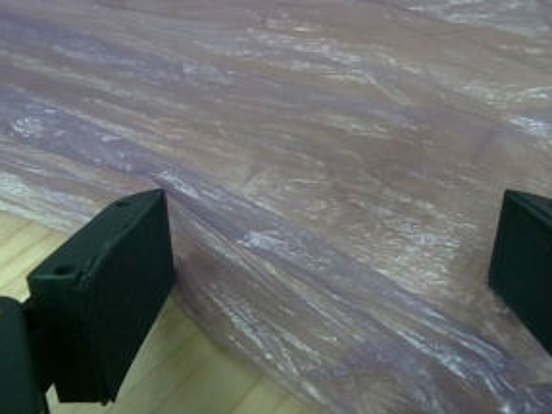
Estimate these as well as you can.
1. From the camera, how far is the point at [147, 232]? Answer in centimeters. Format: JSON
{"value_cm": 8.0}
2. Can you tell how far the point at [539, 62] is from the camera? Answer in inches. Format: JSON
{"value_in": 5.1}
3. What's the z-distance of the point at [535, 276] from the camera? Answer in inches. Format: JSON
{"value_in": 3.0}
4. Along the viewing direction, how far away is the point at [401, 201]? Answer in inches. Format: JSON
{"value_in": 4.4}
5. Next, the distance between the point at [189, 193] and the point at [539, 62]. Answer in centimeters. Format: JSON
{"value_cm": 11.8}
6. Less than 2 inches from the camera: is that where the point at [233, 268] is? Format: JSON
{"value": false}
